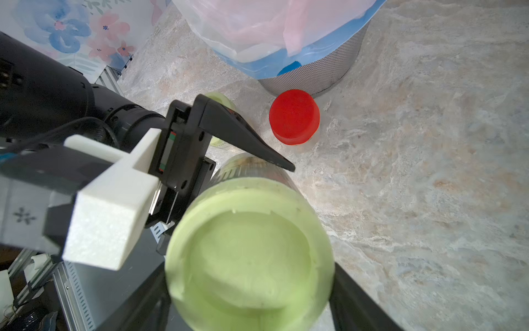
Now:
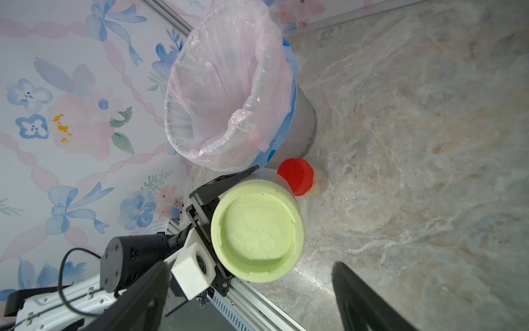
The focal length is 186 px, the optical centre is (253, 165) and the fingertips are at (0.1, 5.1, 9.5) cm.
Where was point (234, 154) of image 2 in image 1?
[242, 14]
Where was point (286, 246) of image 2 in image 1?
[294, 294]
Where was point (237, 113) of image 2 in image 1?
out of view
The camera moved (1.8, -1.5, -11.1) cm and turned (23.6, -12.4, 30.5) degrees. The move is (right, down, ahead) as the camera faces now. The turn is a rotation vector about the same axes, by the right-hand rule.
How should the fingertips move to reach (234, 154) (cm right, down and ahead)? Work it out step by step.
Match in image 1: (242, 14)
Lens distortion: small, but non-square pixels can throw off triangulation
Depth ≈ 29.6 cm
Right of the camera = (x − centre x) × depth / focal length = (234 − 253) × 29.6 / 186 = -3.0 cm
Down from the camera = (y − centre y) × depth / focal length = (154 − 165) × 29.6 / 186 = -1.8 cm
From the fingertips = (right, down, depth) − fingertips = (-3.0, -1.8, 29.6) − (0.1, 5.1, 9.5) = (-3.1, -6.9, 20.1) cm
Is that point where the fingertips would close? no
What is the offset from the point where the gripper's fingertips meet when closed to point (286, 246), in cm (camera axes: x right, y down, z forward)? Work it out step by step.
Match in image 1: (294, 294)
Lens distortion: small
Corrected for the turn = (294, 294) rotated by (-23.6, 12.4, -30.5) degrees = (512, 407)
Parallax in x = 512 − 286 = 226 px
Pixels from centre = 512 − 253 = 259 px
Depth = (focal length × move right − pixels from centre × move ahead) / parallax = (186 × 1.8 − 259 × (-11.1)) / 226 = (334.8 − (-2874.9)) / 226 = 3209.7 / 226 = 14.2 cm
Right of the camera ≈ 2.6 cm
Down from the camera ≈ 5.7 cm
From the fingertips = (right, down, depth) − fingertips = (2.6, 5.7, 14.2) − (0.1, 5.1, 9.5) = (2.5, 0.6, 4.7) cm
Is that point where the fingertips would close? no
